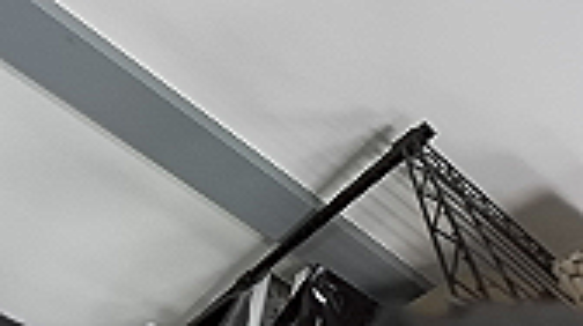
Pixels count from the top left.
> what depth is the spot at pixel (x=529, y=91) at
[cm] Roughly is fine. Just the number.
45
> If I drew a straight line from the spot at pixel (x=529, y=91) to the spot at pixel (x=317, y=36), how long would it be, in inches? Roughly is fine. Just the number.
13
